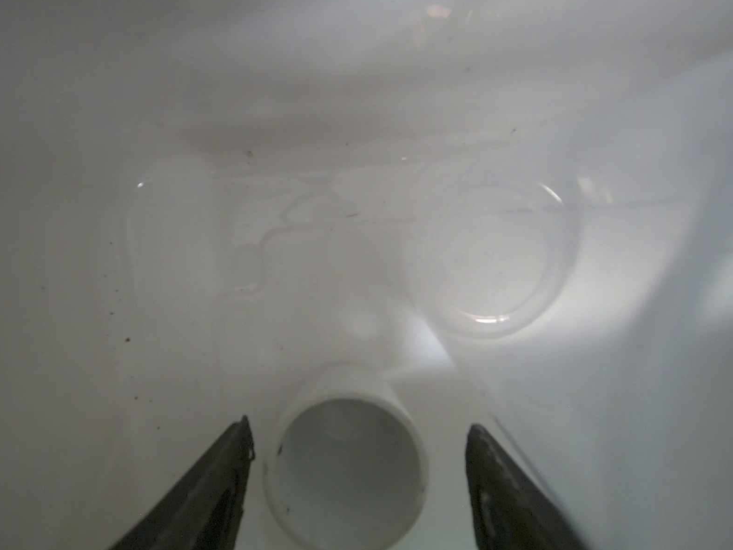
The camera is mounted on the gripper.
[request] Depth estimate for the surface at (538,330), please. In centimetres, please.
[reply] 12
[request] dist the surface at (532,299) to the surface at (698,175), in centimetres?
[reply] 7
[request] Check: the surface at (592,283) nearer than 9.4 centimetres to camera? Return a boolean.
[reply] False
